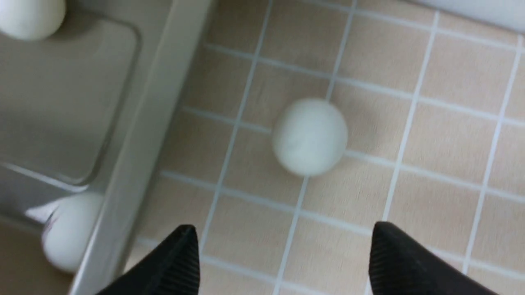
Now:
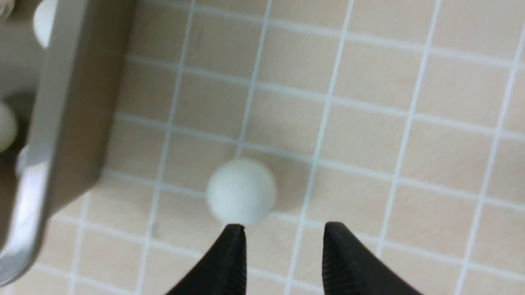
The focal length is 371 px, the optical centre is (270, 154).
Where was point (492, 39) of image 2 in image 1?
out of view
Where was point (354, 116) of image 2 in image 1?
[413, 183]
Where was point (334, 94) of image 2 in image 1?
[391, 159]
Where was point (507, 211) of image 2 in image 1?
out of view
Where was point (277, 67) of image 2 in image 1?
hidden
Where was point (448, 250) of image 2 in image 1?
out of view
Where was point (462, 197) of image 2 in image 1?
out of view
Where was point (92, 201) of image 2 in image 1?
hidden
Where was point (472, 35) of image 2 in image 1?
out of view
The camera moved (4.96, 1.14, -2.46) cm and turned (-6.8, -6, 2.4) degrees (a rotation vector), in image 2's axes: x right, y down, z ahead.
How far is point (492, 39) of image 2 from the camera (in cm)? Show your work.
Same point in image 1: out of view, so can't triangulate
Depth by eye ≈ 20.5 cm
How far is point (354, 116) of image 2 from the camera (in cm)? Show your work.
Same point in image 1: (413, 183)
Lens distortion: small
Corrected for the turn = (413, 183) rotated by (6.8, 6, -2.4) degrees = (460, 132)
Shift in x = 460 − 354 = 106 px
Pixels from centre = 460 − 270 = 190 px
Depth = (focal length × move right − pixels from centre × move ahead) / shift = (371 × 4.96 − 190 × (-2.46)) / 106 = (1840.16 − (-467.4)) / 106 = 2307.56 / 106 = 21.8 cm
